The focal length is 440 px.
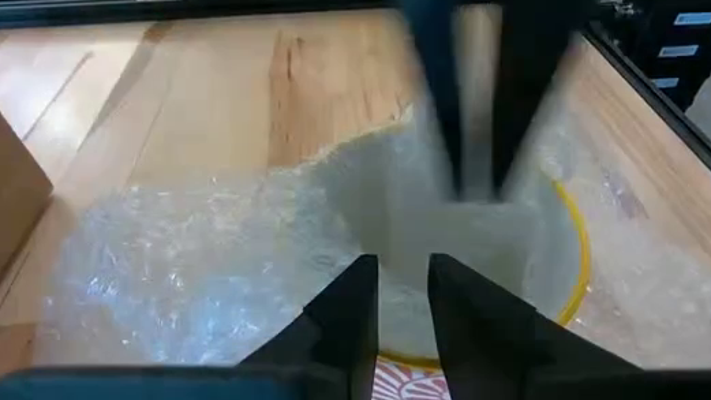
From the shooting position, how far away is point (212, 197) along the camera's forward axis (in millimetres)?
271

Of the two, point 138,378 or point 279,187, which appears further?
point 279,187

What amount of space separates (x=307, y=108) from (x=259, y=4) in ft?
0.65

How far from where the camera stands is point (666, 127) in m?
0.32

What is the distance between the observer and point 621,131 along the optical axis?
318 millimetres

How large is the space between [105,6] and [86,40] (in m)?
0.07

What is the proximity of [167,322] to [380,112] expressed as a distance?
0.681 ft

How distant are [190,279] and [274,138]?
124mm

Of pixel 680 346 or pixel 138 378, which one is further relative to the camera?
pixel 680 346

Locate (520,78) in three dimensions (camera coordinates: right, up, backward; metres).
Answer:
(0.030, 0.022, -0.079)

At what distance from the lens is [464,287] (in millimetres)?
84

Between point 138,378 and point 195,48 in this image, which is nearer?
point 138,378

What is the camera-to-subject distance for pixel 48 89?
370mm

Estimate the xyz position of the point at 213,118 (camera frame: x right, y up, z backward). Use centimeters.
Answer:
(-10.8, 6.2, -33.6)

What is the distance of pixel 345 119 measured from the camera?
333 mm

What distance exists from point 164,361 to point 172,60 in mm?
287

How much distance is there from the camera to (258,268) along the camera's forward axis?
235 millimetres

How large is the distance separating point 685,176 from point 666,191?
23 millimetres

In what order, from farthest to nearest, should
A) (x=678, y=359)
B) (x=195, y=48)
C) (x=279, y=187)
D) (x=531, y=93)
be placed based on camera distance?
(x=195, y=48) → (x=279, y=187) → (x=678, y=359) → (x=531, y=93)

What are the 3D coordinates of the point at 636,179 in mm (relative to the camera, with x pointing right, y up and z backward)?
(183, 13, -282)

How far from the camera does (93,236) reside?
258 millimetres

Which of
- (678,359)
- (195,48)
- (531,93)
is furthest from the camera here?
(195,48)

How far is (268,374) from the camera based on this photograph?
0.03 m
